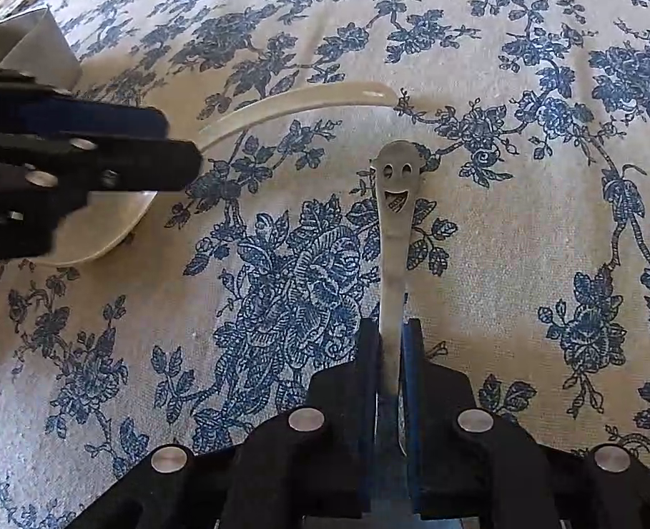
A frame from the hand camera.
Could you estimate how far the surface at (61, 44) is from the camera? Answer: The camera is 8.8 inches from the surface at (61, 44).
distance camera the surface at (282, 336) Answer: That's 5.5 inches.
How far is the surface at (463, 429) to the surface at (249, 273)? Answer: ~3.8 inches
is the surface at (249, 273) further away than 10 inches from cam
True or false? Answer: False
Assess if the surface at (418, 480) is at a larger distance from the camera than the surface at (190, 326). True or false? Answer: False
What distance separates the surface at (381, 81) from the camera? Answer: 7.4 inches, roughly.
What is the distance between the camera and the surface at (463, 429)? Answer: Its depth is about 3.0 inches.
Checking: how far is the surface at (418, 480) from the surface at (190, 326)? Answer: That's roughly 4.0 inches.
